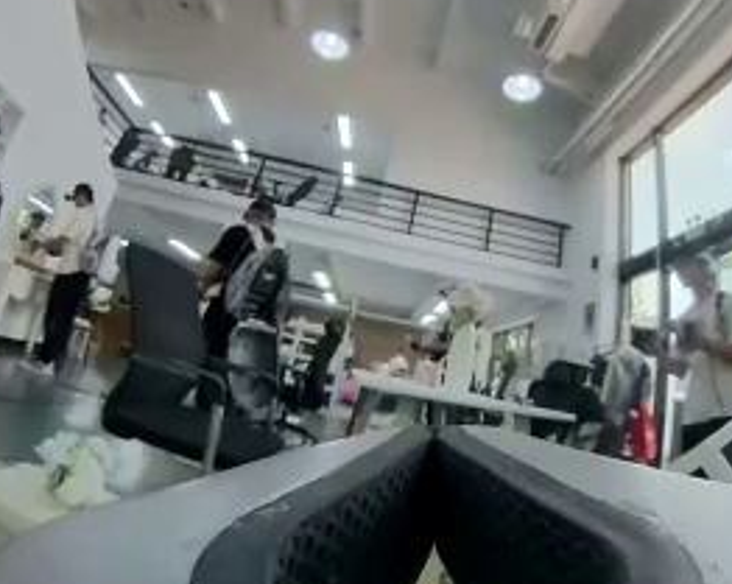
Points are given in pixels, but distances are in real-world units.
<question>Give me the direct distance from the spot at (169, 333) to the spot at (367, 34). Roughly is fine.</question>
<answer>Looks like 20 ft.</answer>
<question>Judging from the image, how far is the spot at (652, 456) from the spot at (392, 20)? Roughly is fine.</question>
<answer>That's roughly 22 ft.</answer>
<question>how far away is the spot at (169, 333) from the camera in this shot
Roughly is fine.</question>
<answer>5 ft or so.</answer>
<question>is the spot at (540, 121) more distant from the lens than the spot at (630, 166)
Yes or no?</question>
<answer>yes</answer>
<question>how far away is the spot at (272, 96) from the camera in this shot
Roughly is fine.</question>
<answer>About 21 ft.</answer>
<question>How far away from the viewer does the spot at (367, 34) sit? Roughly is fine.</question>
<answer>Its depth is about 20 ft.</answer>
